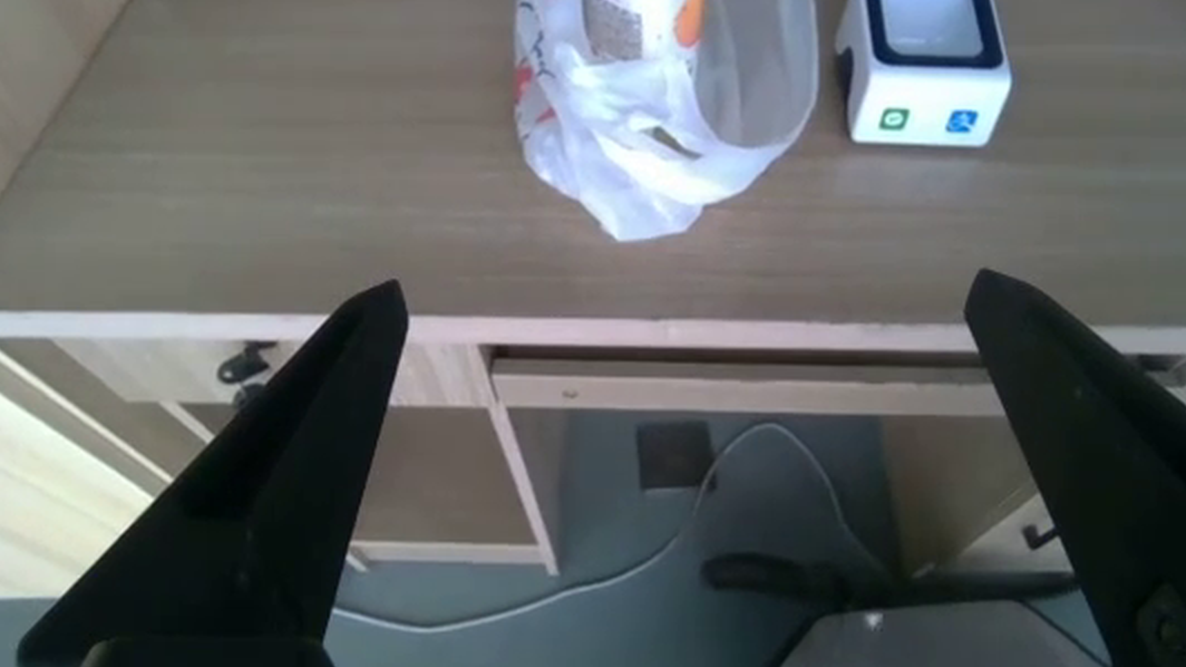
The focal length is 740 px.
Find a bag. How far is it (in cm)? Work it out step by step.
Pixel: (732, 110)
Edges: (518, 79), (817, 79)
Size in the image = 817 - 518 = 299 px
Actual size ≈ 20.5 cm
Distance = focal length * actual size / size in the image = 740 * 20.5 / 299 = 50.7 cm
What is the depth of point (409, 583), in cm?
106.3
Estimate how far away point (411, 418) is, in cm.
106.9
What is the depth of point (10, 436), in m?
0.571
